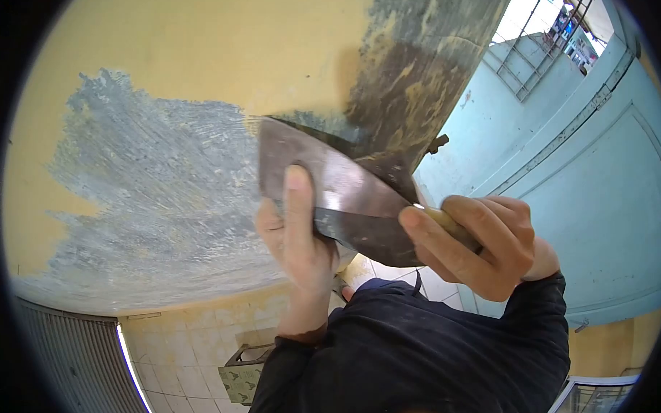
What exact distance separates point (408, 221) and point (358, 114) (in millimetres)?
90

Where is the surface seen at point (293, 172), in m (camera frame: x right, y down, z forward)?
(-0.026, -0.024, 0.154)

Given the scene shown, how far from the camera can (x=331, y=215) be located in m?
0.180

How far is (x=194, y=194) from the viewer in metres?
0.185

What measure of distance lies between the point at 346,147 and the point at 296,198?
7.7 centimetres

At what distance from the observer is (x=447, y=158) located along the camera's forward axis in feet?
4.768

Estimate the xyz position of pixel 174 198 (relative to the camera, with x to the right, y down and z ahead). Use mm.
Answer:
(-150, -7, 176)

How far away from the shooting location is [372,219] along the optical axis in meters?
0.176

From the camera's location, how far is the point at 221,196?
0.207m

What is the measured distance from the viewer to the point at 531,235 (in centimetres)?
10.6

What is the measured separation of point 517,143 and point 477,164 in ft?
1.193

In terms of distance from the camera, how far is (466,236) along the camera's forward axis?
0.137 meters

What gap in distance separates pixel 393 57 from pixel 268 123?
9.5cm

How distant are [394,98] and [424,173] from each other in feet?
6.058

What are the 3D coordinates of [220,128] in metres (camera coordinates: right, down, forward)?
(-0.075, -0.052, 0.131)

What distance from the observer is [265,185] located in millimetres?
176

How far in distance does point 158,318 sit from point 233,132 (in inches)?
80.89

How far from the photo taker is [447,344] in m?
0.216
